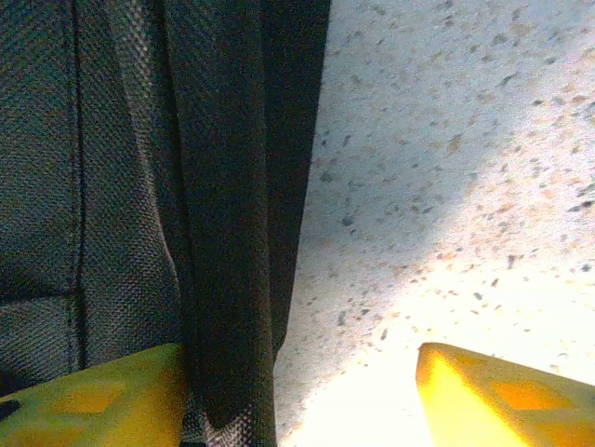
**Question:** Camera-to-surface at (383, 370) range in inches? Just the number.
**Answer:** 5.3

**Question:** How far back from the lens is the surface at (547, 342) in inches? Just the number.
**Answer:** 4.7

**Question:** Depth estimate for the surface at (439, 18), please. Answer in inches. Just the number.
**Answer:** 4.5

